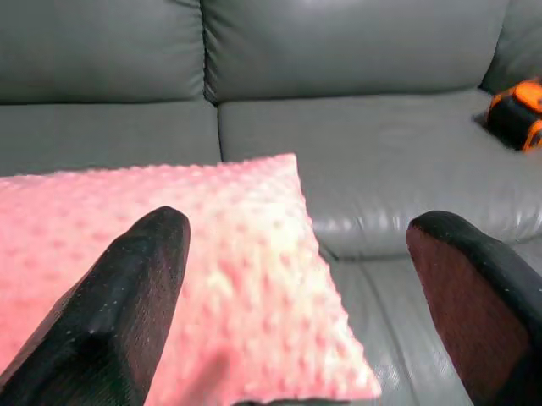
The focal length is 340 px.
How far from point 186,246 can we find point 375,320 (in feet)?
0.940

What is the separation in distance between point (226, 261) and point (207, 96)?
15.59 inches

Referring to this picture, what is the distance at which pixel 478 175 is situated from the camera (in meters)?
0.475

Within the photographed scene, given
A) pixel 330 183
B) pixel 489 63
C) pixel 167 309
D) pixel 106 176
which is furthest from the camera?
pixel 489 63

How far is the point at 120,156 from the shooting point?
444 mm

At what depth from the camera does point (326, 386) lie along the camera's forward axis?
0.250m

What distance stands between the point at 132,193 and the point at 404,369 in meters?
0.284

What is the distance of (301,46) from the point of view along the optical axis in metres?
0.541

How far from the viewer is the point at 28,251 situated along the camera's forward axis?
9.18 inches

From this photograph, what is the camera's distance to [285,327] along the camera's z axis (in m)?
0.244

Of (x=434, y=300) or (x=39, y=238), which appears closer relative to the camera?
(x=434, y=300)

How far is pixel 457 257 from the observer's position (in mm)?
76

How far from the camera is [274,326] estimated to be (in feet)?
0.792

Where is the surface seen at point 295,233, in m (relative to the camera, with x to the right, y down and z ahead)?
(0.020, 0.030, 0.290)

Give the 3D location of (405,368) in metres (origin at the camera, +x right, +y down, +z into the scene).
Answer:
(0.120, 0.155, 0.312)

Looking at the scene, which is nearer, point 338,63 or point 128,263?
point 128,263

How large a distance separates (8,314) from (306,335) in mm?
193

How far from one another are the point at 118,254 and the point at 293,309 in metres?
0.197

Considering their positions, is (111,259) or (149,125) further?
(149,125)

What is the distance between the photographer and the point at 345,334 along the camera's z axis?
0.266 meters

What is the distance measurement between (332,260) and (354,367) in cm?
15.3

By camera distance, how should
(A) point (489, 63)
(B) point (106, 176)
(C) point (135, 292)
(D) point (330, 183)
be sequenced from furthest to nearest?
(A) point (489, 63) > (D) point (330, 183) > (B) point (106, 176) > (C) point (135, 292)

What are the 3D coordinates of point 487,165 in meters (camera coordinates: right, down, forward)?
(0.305, -0.047, 0.489)
